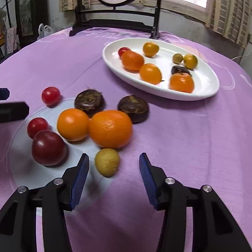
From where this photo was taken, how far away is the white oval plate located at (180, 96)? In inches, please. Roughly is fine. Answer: 6
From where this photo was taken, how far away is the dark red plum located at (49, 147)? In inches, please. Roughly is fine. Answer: 4
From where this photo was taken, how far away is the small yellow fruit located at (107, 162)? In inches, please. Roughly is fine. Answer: 5
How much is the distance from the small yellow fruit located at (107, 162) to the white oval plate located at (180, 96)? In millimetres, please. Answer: 126
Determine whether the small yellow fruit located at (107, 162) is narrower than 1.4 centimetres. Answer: nope
